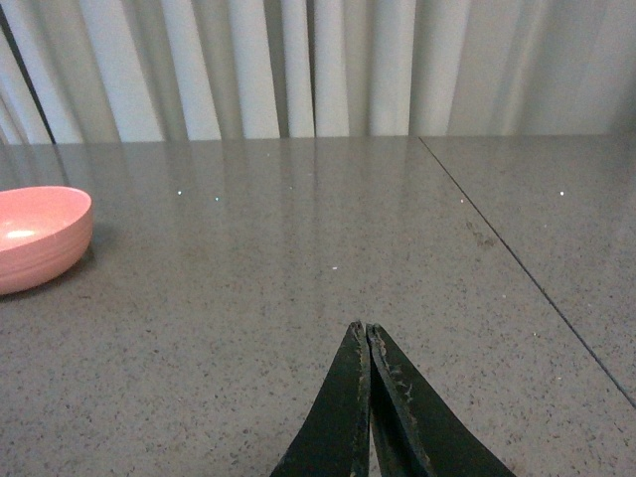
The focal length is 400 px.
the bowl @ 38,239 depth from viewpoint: 11.4in
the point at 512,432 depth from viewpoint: 8.4in
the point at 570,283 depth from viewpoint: 13.0in
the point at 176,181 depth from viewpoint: 21.6in
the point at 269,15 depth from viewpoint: 24.7in
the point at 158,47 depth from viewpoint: 25.9in
